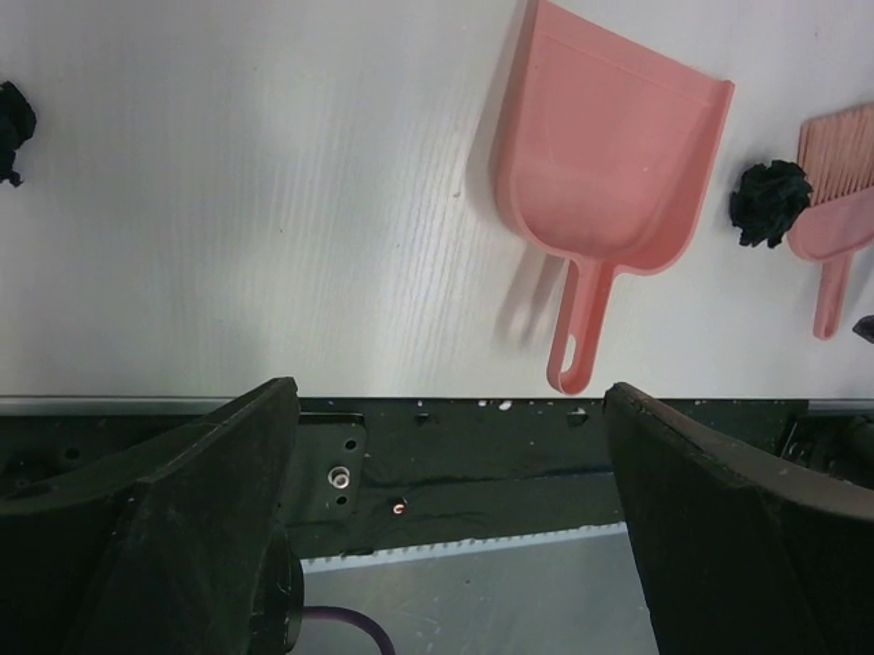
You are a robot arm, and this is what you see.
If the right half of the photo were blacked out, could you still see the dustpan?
no
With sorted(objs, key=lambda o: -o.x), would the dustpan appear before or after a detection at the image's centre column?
before
